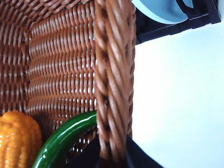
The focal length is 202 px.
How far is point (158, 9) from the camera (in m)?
0.37
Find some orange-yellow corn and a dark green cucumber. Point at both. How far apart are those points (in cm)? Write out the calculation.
Orange-yellow corn: pixel (10, 143), depth ≈ 17.3 cm
Dark green cucumber: pixel (61, 142), depth ≈ 14.9 cm
Difference across the image ≈ 5.0 cm
Depth difference = 17.3 - 14.9 = 2.4 cm
Total distance = √(difference across the image² + depth difference²) = √(5.0² + 2.4²) = 5.5 cm
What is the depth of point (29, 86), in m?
0.23
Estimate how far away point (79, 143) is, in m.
0.17
